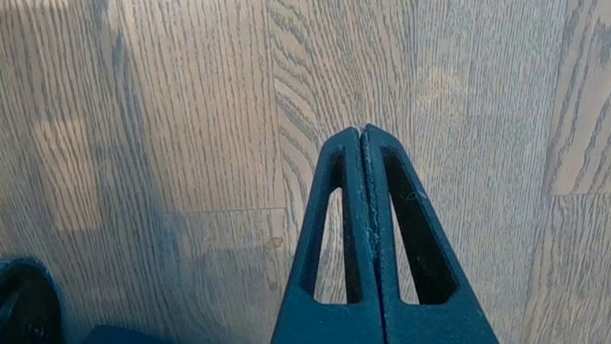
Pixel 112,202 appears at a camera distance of 502 millimeters.
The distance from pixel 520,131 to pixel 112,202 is 391 millimeters.
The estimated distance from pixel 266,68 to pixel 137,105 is 122 millimeters.
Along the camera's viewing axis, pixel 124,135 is 472 millimeters out.
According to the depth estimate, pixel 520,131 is 451 millimeters from the camera.
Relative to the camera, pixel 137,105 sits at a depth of 459 millimeters.
